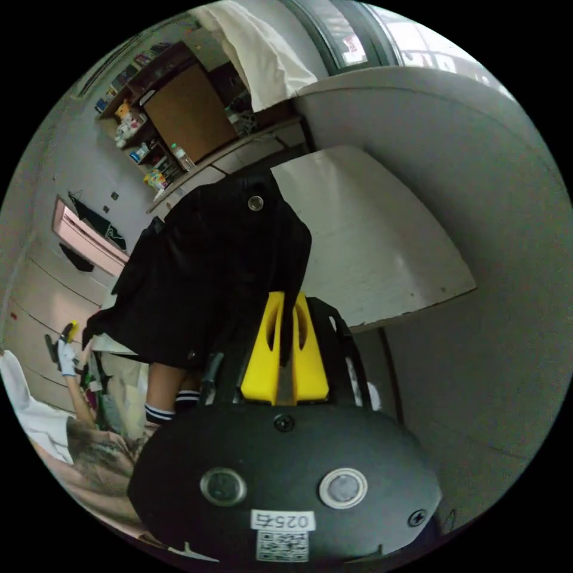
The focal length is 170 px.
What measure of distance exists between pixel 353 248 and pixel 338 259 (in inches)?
0.98

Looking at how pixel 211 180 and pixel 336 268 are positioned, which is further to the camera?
pixel 211 180

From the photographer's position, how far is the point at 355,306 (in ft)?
0.54

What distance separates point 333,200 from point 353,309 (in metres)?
0.19

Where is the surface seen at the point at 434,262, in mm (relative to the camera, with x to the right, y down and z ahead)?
(167, -35, 147)

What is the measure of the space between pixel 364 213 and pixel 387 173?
0.14m

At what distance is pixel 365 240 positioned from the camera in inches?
7.60

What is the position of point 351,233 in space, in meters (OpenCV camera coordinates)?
(0.084, -0.079, 0.206)

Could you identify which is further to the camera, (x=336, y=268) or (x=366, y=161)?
(x=366, y=161)

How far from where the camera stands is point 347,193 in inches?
9.60

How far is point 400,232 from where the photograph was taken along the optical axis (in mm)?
179

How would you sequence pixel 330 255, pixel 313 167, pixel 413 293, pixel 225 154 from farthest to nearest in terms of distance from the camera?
pixel 225 154 → pixel 313 167 → pixel 330 255 → pixel 413 293

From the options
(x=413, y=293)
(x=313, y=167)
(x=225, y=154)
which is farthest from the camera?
(x=225, y=154)

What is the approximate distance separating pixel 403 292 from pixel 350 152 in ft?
1.24

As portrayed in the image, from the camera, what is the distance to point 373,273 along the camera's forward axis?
17.1 cm

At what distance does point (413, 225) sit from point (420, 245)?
36mm

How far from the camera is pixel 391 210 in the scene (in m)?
0.20

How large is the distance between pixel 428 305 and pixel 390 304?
0.04m

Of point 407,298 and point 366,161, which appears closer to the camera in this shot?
point 407,298

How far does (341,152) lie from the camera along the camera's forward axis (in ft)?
1.05

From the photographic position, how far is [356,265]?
18.4 cm

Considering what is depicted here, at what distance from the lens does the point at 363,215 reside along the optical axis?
21.1cm

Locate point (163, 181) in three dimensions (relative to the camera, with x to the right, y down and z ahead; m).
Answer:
(-1.156, -1.030, 1.091)
